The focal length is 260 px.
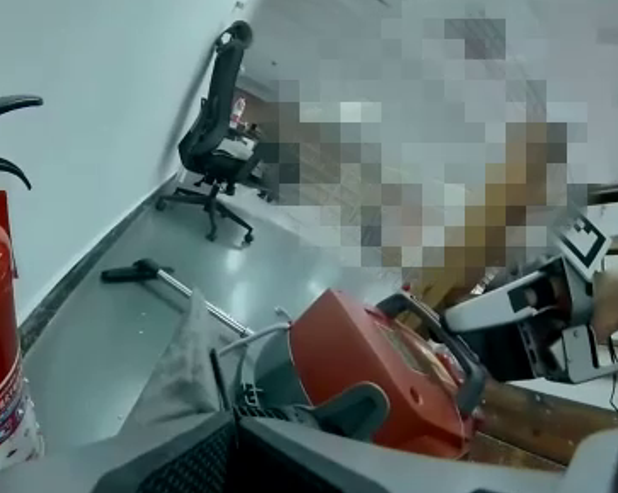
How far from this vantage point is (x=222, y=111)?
4.072ft

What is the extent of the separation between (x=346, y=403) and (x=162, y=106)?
43.19 inches

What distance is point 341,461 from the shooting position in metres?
0.065

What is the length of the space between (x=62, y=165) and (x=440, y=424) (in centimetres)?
60.1

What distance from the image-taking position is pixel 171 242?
108.9cm

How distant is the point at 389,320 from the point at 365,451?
0.221 metres

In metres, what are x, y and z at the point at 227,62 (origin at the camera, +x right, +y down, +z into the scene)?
(-0.348, -0.954, 1.156)

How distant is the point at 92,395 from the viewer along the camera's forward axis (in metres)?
0.315

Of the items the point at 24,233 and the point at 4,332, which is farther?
the point at 24,233

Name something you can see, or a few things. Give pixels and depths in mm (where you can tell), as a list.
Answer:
- grey sheet (174,364)
- vacuum (387,364): 172 mm

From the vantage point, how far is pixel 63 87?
241 millimetres

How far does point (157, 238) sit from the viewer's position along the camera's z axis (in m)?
1.045

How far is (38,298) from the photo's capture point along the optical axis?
0.310 metres

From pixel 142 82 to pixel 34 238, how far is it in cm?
49.8

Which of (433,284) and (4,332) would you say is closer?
(4,332)

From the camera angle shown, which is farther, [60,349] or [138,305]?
[138,305]

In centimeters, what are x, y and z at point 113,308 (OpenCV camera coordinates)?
(-51.2, 15.3, 53.3)

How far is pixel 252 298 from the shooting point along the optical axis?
106.4 centimetres
